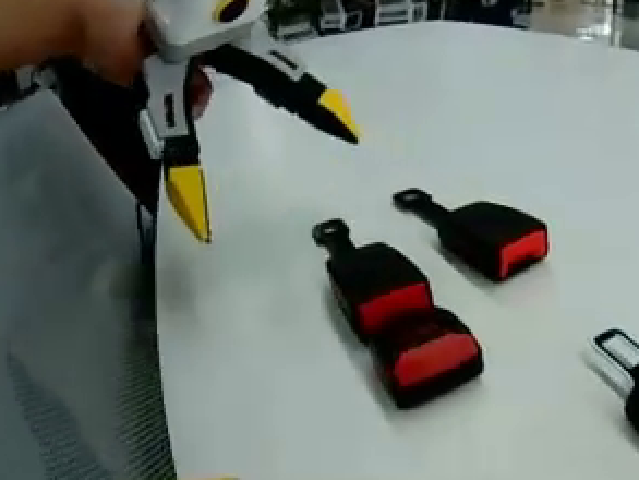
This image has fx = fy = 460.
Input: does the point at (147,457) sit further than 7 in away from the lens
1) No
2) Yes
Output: 2) Yes
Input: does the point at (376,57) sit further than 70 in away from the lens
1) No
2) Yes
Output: 1) No
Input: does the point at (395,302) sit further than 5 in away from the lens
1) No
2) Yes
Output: 2) Yes
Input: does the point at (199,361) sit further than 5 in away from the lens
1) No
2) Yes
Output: 2) Yes
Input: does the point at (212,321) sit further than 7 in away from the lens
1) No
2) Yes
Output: 2) Yes
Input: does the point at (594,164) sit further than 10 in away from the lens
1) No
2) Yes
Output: 2) Yes
